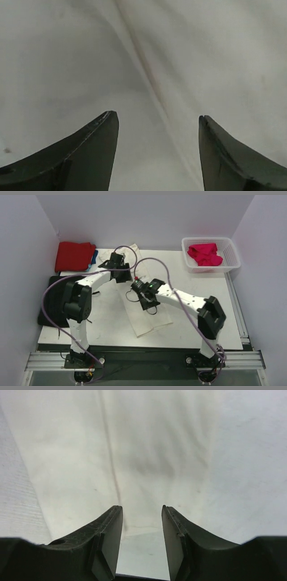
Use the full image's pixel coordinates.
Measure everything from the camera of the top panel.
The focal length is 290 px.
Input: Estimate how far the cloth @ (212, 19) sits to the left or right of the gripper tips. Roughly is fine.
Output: I'd say 4 centimetres right.
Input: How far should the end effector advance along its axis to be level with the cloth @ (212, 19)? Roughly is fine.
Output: About 9 centimetres.
